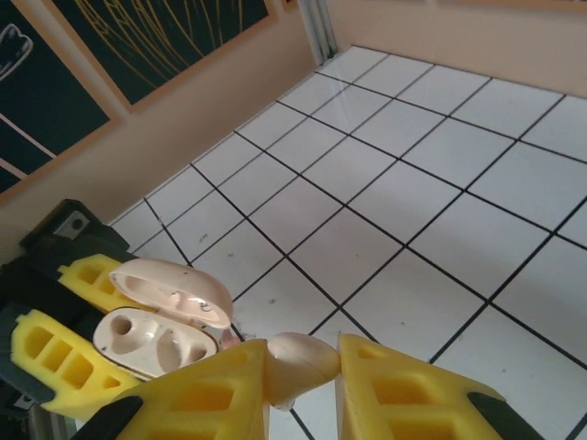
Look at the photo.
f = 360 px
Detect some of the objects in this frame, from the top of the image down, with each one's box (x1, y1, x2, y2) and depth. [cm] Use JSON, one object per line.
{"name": "dark green framed picture", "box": [45, 0, 271, 105], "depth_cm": 58.7}
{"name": "dark green framed picture", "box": [0, 0, 110, 198], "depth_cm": 55.5}

